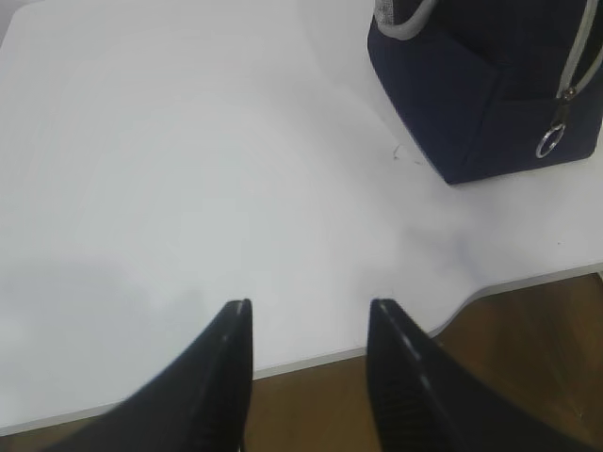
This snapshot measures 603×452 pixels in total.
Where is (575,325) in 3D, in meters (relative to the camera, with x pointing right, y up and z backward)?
(0.596, -0.250, -1.019)

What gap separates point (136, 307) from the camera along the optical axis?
0.356 metres

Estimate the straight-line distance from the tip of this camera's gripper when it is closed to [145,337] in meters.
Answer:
0.258

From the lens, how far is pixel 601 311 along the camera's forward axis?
1.035 meters

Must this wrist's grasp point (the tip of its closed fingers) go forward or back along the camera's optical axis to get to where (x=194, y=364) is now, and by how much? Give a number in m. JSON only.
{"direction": "back", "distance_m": 0.035}

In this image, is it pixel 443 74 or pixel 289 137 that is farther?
pixel 289 137

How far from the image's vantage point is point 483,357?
3.240 feet

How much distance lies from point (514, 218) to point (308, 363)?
0.702 ft

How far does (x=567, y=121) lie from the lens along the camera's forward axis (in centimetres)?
37.1

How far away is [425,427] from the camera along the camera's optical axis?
0.072 m

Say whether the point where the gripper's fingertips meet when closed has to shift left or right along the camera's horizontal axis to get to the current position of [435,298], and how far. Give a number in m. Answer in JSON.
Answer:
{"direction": "right", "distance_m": 0.099}

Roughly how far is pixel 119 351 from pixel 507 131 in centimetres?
33.2

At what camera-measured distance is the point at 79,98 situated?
20.07 inches

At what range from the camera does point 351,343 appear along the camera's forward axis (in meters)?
0.335

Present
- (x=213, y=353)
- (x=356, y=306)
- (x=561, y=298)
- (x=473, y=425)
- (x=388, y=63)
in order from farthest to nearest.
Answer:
1. (x=561, y=298)
2. (x=388, y=63)
3. (x=356, y=306)
4. (x=213, y=353)
5. (x=473, y=425)

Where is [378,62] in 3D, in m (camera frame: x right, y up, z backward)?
(0.080, 0.155, -0.488)

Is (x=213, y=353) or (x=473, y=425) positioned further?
(x=213, y=353)

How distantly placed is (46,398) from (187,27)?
44.9 centimetres

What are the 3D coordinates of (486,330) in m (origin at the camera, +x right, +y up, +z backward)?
(0.403, -0.263, -1.018)

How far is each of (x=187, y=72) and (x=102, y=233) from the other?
0.224 meters

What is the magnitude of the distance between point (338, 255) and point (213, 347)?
29.1 centimetres

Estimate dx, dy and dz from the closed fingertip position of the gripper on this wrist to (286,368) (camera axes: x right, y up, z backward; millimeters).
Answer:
(-13, -76, -208)

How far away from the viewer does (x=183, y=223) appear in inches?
15.85

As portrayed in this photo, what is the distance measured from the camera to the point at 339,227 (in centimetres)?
39.6

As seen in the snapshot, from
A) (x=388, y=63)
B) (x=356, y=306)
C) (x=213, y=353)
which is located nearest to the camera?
(x=213, y=353)

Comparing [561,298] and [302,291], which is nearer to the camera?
[302,291]

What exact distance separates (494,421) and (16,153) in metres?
0.508
